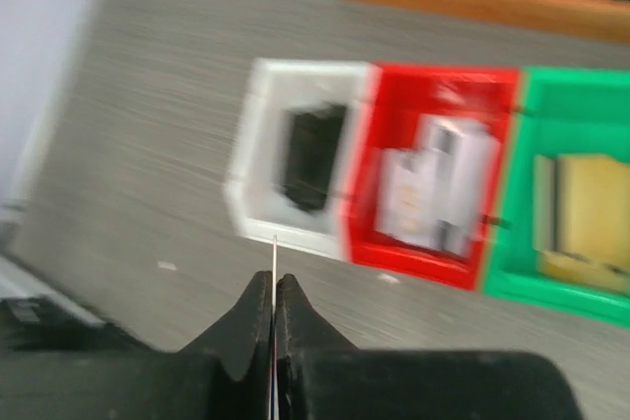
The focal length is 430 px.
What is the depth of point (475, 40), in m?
0.420
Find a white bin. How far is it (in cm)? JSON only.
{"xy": [313, 68], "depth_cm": 40.7}
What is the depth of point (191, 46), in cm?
56.5
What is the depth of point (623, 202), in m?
0.349
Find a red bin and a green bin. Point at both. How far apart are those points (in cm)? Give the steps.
Red bin: pixel (447, 74), depth ≈ 35.2 cm
Green bin: pixel (611, 81), depth ≈ 30.5 cm
Offset across the image ≈ 10.3 cm
Depth offset = 35.2 - 30.5 = 4.7 cm
Total distance = sqrt(offset across the image^2 + depth offset^2) = sqrt(10.3^2 + 4.7^2) = 11.3 cm
